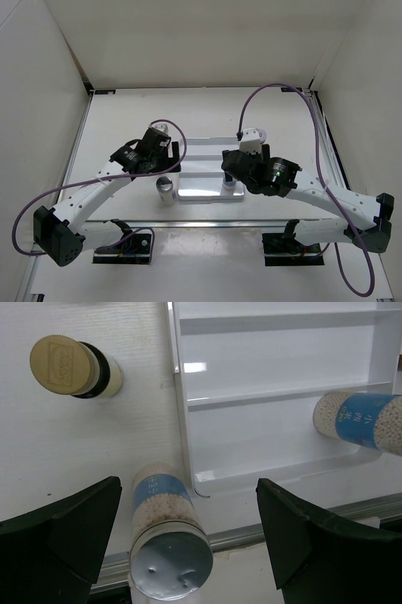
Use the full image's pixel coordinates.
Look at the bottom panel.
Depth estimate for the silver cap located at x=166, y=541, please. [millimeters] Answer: From the viewpoint of this photo, the silver cap located at x=166, y=541 is 162 mm away.
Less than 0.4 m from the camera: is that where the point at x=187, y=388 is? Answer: Yep.
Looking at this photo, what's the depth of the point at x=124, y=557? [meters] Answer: In this image, the depth of the point at x=124, y=557 is roughly 0.323 m.
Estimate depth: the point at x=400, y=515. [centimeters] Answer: The point at x=400, y=515 appears at a camera distance of 42.1 cm.
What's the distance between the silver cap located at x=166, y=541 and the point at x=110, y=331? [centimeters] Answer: The real-world distance between the silver cap located at x=166, y=541 and the point at x=110, y=331 is approximately 21.5 cm.
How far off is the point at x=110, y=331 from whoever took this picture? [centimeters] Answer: From the viewpoint of this photo, the point at x=110, y=331 is 25.0 cm away.
